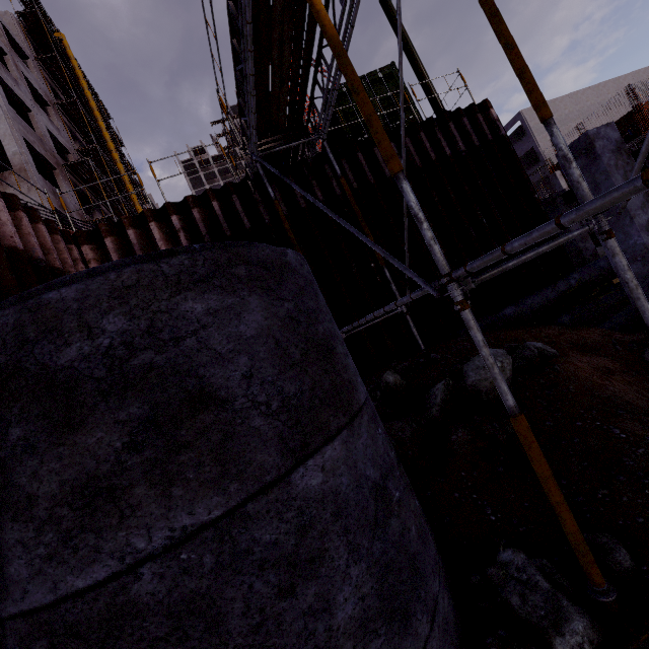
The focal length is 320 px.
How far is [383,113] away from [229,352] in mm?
9992

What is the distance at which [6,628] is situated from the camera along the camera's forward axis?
1.77 meters

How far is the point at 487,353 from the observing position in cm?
234

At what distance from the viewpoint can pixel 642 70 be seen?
46.2 metres

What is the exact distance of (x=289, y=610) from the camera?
1794 millimetres

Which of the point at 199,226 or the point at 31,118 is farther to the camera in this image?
the point at 31,118

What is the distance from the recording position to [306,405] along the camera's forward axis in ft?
7.26

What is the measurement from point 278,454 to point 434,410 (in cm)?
355

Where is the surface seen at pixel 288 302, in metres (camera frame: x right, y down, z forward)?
(-0.27, -0.16, 2.45)

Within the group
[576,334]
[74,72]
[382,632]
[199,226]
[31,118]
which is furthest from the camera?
[74,72]

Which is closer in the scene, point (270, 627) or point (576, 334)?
point (270, 627)

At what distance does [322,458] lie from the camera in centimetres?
215

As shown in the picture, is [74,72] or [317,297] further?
[74,72]

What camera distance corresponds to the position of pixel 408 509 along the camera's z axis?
268 cm

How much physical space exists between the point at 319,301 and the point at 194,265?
48.3 inches

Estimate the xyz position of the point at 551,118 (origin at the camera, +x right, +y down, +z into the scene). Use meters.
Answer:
(1.90, -1.73, 2.72)

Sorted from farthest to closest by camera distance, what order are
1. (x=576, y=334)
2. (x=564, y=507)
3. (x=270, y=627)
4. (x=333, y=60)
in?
(x=576, y=334)
(x=333, y=60)
(x=564, y=507)
(x=270, y=627)

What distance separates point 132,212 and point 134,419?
104 ft

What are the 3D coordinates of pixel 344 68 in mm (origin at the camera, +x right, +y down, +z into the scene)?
(149, -1934, 2451)

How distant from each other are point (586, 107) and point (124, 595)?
63.1 metres

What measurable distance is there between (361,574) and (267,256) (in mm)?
2243

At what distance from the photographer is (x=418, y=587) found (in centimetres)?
234

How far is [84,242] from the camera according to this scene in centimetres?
718
